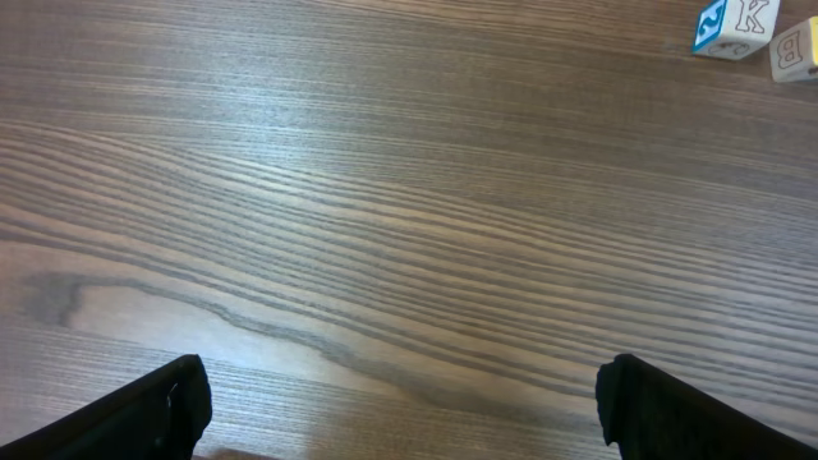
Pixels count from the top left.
Distance between end-effector fingertips and the cube seen at [736, 21]? No need to be exact.
Answer: about 30 centimetres
